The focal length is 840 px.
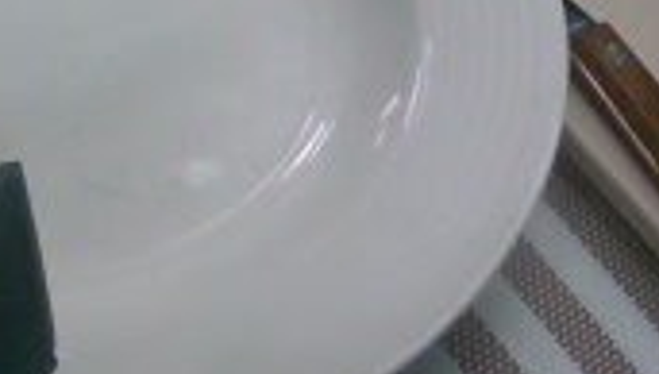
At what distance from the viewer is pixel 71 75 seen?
0.629ft

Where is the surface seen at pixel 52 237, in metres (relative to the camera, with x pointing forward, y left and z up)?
(0.170, 0.054, -0.010)

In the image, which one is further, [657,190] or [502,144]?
[657,190]

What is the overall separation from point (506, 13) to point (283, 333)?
0.292 ft

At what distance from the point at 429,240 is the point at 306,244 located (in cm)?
2.3

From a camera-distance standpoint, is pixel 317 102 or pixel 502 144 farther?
pixel 317 102

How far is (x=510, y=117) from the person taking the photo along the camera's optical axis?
0.167m

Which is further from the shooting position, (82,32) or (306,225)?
(82,32)

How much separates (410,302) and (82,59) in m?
0.098

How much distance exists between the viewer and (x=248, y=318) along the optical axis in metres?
0.141

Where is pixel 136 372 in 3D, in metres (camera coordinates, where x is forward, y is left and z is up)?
(0.133, 0.030, -0.029)

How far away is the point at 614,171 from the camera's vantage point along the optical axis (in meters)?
0.196

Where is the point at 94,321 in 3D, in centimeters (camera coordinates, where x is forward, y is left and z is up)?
(15.8, 4.3, -2.5)

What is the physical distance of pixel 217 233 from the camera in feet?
0.571

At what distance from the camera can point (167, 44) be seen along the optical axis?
20.0 centimetres

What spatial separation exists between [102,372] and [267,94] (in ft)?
0.271

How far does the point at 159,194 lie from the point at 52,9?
54 mm

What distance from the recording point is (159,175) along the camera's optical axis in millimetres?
181

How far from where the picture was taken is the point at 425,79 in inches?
6.97

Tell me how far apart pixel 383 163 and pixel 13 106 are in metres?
0.080

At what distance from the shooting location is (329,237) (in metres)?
0.156
